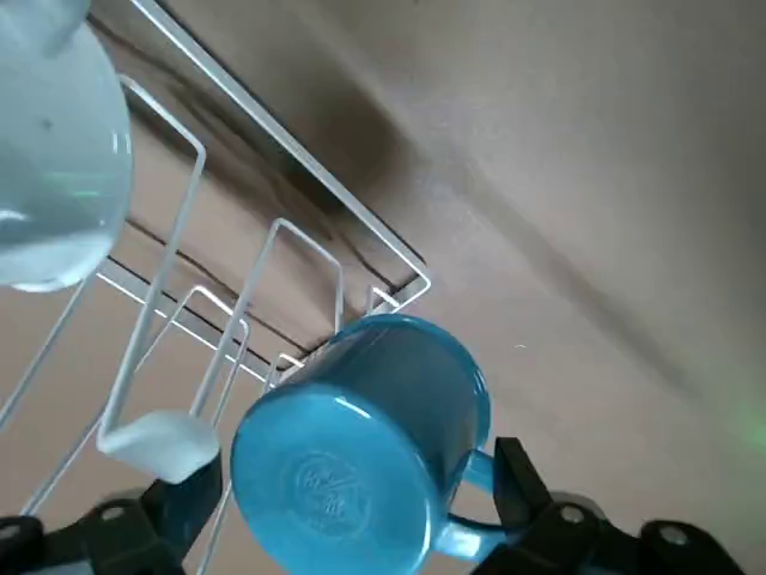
The arm's lateral step to align the jaws with the small white mug at (53, 168) is 5.9 cm to the left.
From the fingertips, the distance to the small blue mug at (359, 449) comes to 3.4 cm.
To line up on the small white mug at (53, 168), the camera view shows the gripper should go up.
